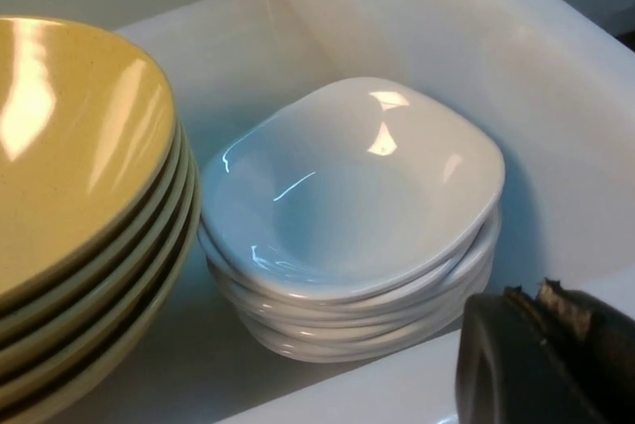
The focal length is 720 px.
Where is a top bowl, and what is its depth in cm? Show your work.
Pixel: (351, 193)
Endpoints: (227, 259), (474, 126)
Span in the image = sqrt((474 - 227)^2 + (259 - 126)^2) = 281 px
True span ≈ 12.5 cm
Distance = focal length * true span / span in the image = 720 * 12.5 / 281 = 32.0 cm
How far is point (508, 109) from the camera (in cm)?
30.3
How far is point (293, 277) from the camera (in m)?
0.302
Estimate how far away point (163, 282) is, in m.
0.281
